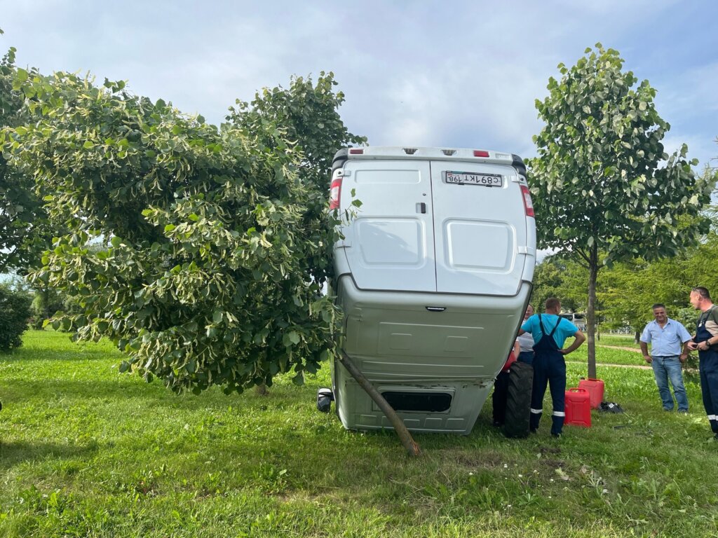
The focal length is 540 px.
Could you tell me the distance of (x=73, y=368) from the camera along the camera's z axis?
1390 cm

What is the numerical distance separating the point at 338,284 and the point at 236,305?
95cm

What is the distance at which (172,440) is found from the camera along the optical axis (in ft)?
20.0

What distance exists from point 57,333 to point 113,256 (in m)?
35.0

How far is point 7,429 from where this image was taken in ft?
22.1

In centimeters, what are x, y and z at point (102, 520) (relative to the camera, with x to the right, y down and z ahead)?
(-183, 179, 386)

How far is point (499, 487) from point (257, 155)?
340 cm

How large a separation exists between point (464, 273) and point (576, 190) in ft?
15.1

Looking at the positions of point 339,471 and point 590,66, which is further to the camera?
point 590,66

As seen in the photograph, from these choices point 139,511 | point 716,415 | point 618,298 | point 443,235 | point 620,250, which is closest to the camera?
point 139,511

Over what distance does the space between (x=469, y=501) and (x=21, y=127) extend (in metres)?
4.52

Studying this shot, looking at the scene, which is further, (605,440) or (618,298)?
(618,298)

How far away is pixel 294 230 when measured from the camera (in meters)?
4.44

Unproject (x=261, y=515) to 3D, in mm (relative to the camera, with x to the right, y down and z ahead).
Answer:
(-718, 1827, 4012)

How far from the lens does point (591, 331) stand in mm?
9039

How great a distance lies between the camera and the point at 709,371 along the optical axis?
6312 millimetres

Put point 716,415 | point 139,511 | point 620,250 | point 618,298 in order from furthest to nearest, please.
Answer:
point 618,298 → point 620,250 → point 716,415 → point 139,511

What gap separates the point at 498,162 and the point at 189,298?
3133 millimetres

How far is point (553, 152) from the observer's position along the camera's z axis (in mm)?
8891

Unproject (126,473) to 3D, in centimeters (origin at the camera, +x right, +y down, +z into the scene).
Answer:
(-210, 185, 490)

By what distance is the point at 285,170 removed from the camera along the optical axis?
14.5 feet

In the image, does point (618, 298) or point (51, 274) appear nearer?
point (51, 274)

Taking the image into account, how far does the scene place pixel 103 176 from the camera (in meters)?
4.16
